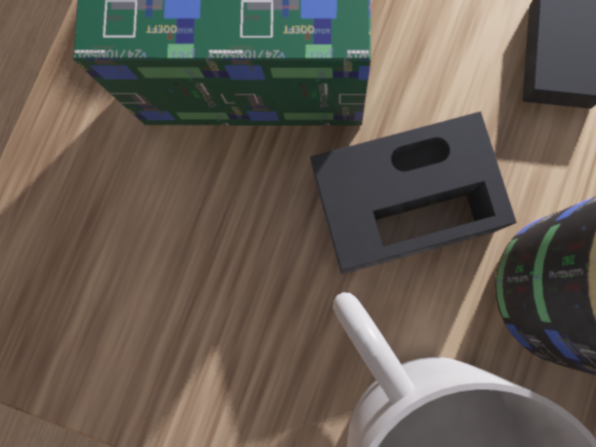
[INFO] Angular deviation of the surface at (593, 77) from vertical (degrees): 90°
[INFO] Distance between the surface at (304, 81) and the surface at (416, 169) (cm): 6.3 cm
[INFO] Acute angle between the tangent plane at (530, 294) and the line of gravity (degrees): 0°
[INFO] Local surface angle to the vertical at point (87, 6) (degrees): 90°
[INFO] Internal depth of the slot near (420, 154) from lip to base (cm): 1.0 cm
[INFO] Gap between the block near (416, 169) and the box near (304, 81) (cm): 1.8 cm
